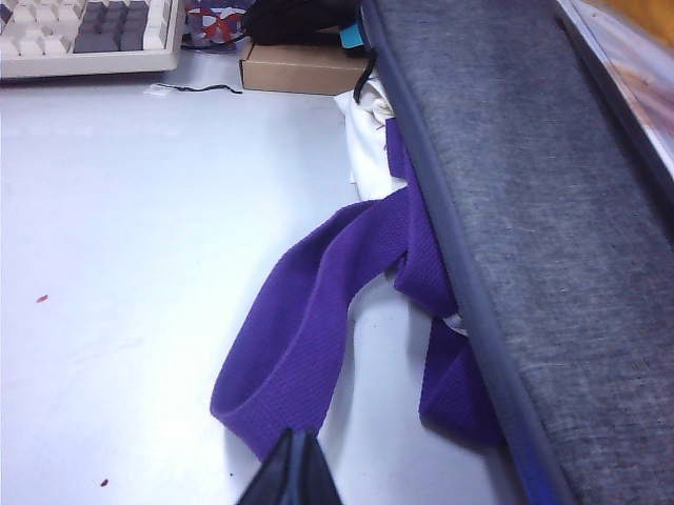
- farther target (point (63, 113), the purple strap at (316, 327)): point (63, 113)
- the grey case at (537, 210) depth estimate (cm): 20.9
- deeper of point (421, 285) and point (209, 81): point (209, 81)
- distance from camera to point (561, 441) (cm): 13.4
